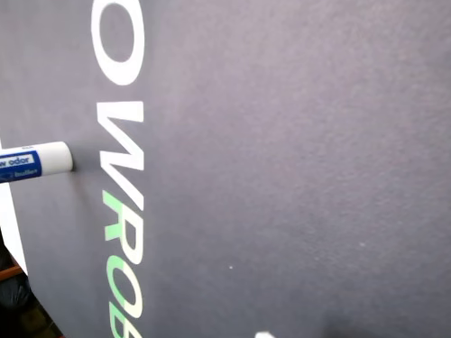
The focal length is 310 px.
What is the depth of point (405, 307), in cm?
7.7
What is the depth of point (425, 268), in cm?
7.2
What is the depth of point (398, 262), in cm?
7.5
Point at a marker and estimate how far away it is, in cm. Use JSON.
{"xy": [12, 168], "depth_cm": 16.5}
